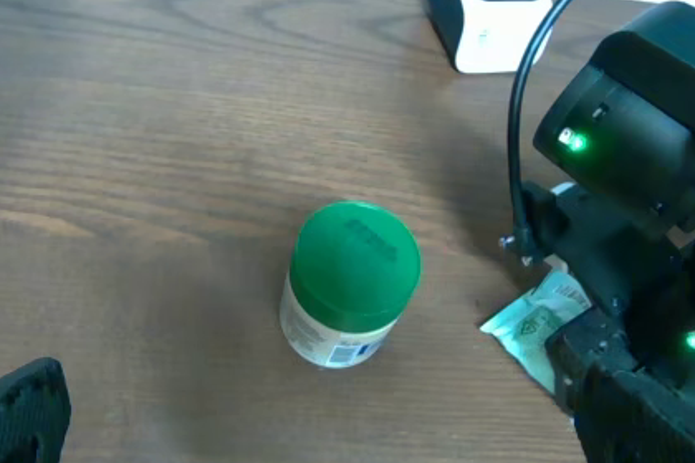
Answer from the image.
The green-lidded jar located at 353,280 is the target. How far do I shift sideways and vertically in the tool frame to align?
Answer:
Right by 0.017 meters, down by 0.080 meters.
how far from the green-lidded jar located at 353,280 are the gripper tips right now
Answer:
0.171 meters.
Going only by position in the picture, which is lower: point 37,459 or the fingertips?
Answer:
Point 37,459.
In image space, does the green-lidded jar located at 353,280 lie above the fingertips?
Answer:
Yes.
